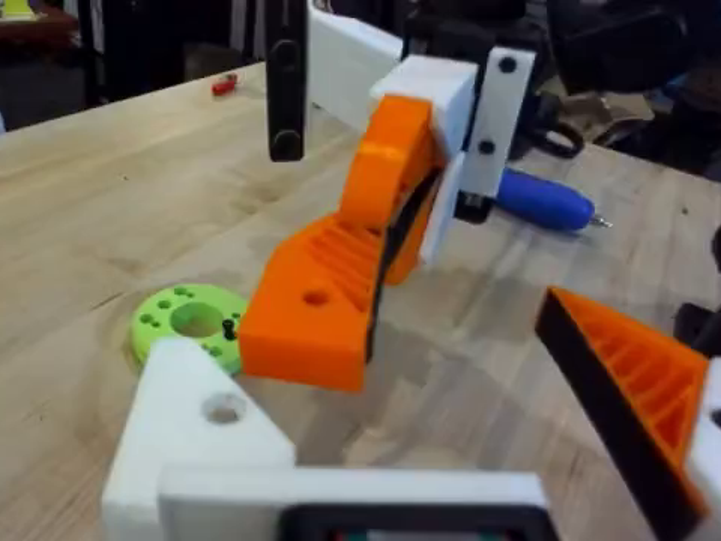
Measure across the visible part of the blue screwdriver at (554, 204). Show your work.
Physical span ≈ 5.1 cm
Edges: (546, 229), (561, 183)
Apparent span = sqrt((561 - 546)^2 + (229 - 183)^2) = 48 px
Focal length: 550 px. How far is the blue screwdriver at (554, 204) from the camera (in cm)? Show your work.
Distance from the camera = focal length * physical span / apparent span = 550 * 5.1 / 48 = 58.4 cm
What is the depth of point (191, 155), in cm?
64.4
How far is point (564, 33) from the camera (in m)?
0.33
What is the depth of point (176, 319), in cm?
39.3
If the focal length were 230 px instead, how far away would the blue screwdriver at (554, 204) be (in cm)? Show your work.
Distance from the camera = focal length * physical span / apparent span = 230 * 5.1 / 48 = 24.4 cm
